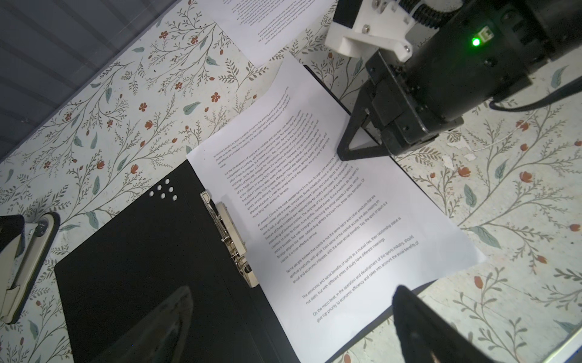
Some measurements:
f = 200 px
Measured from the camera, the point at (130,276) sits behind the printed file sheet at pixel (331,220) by 40 millimetres.
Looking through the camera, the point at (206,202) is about 277 millimetres away.
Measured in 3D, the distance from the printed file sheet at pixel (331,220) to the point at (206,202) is 166 millimetres.
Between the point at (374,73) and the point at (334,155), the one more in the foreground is the point at (374,73).
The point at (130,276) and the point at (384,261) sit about 339 millimetres from each other.
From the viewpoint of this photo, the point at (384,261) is 226 millimetres away.
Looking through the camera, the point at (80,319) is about 288 millimetres away.
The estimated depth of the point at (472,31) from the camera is 121 millimetres.
